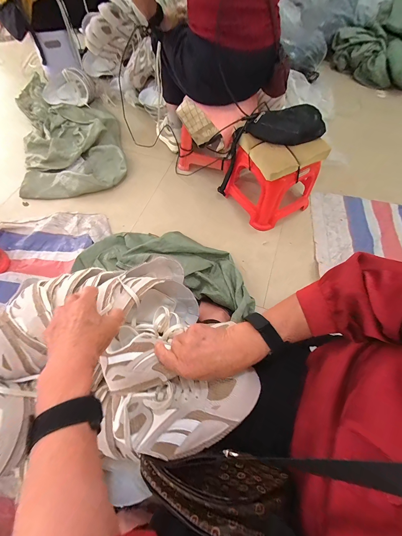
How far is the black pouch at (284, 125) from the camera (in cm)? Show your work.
Endpoints: (245, 132), (322, 117)
Physical span: about 26.2 cm
Span in pixels = sqrt((322 - 245)^2 + (132 - 117)^2) = 78 px
Focal length: about 230 px
Depth = focal length * physical span / span in pixels = 230 * 26.2 / 78 = 77.3 cm
